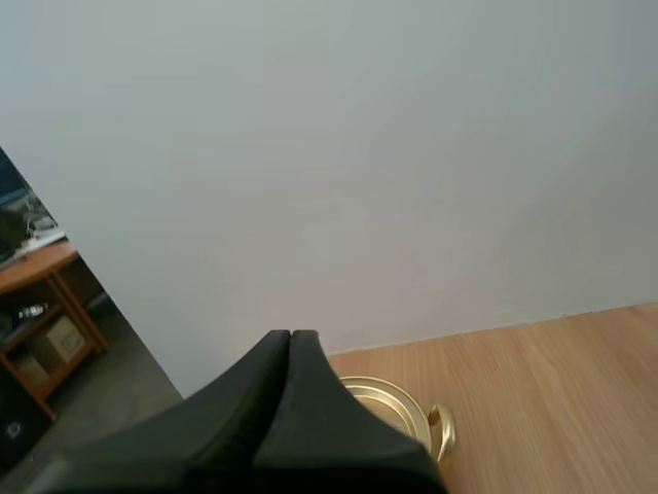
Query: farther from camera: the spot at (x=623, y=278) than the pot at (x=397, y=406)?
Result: Yes
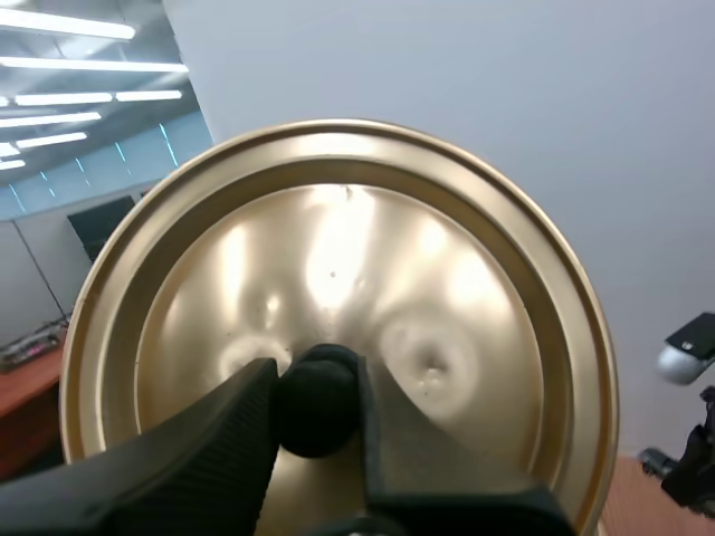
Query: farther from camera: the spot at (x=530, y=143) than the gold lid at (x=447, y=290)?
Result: Yes
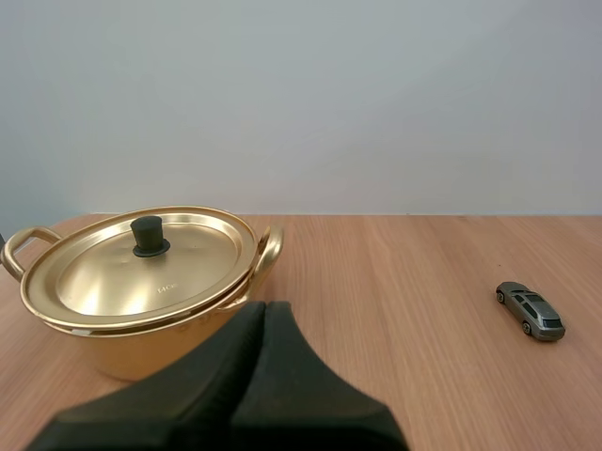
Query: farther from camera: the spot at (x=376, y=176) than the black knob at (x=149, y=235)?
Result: Yes
